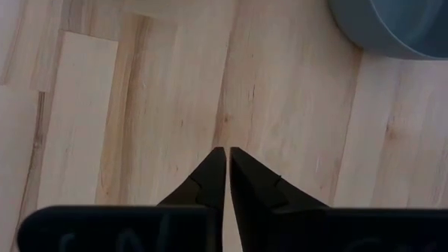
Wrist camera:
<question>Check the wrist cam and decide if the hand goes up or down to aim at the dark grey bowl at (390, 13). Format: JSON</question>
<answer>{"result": "up"}</answer>
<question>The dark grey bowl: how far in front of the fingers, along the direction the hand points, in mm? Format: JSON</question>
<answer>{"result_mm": 171}</answer>
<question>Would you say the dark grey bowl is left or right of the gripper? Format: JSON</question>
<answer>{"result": "right"}</answer>
